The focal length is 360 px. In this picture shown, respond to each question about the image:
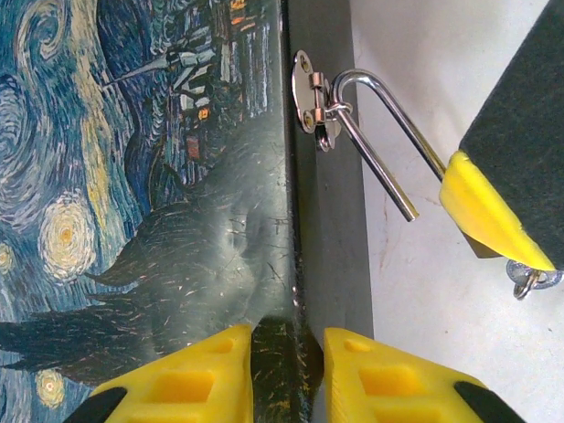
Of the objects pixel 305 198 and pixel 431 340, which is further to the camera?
pixel 431 340

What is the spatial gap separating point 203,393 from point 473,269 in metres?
0.120

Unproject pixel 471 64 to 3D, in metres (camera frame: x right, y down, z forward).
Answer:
(0.079, -0.062, 0.149)

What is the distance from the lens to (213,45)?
103mm

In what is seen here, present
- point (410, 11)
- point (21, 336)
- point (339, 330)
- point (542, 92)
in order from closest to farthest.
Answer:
point (542, 92)
point (339, 330)
point (21, 336)
point (410, 11)

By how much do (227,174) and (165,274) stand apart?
0.036 metres

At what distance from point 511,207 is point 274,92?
6.3 centimetres

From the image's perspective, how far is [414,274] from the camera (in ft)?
0.507

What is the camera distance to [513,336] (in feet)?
0.452

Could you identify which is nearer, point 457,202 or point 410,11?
point 457,202

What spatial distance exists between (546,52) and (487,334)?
4.59 inches

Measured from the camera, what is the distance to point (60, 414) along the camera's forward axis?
12.7 cm

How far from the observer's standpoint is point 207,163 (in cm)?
10.3

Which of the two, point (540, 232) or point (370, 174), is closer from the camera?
point (540, 232)

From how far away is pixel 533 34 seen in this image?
0.062m

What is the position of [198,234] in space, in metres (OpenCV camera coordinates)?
(-0.024, 0.007, 0.104)

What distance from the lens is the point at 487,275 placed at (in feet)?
0.468

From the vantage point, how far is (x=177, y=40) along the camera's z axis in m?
0.109

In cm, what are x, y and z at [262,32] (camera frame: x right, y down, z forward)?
(-0.5, -4.8, 9.5)

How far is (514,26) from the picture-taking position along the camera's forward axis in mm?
142

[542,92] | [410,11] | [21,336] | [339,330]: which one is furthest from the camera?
[410,11]

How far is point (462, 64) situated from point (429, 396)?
0.140m

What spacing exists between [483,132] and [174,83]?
86 mm
